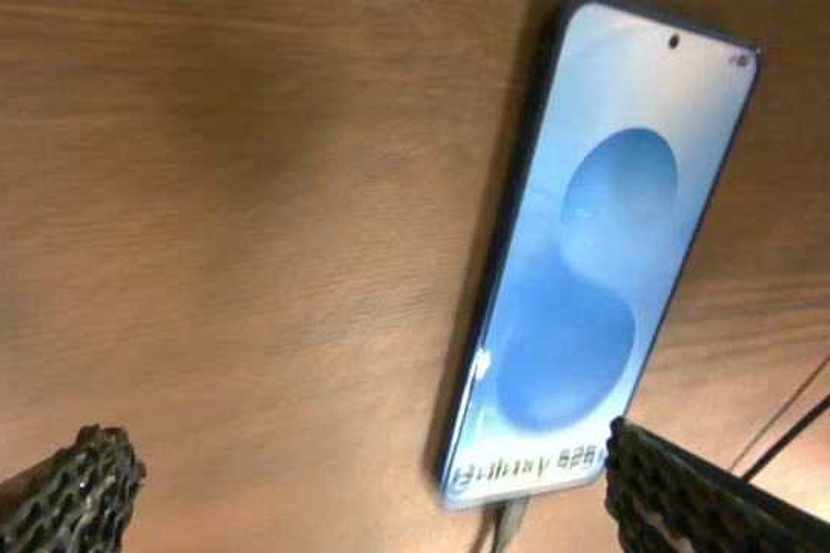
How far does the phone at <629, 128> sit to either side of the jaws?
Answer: right: 70 mm
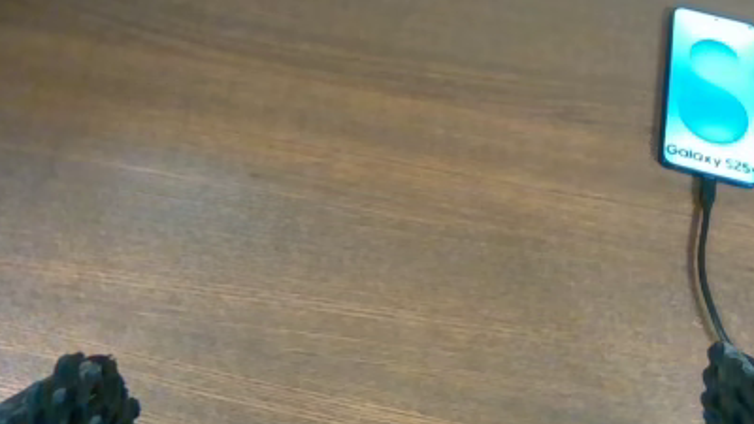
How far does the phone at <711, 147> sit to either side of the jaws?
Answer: right: 217 mm
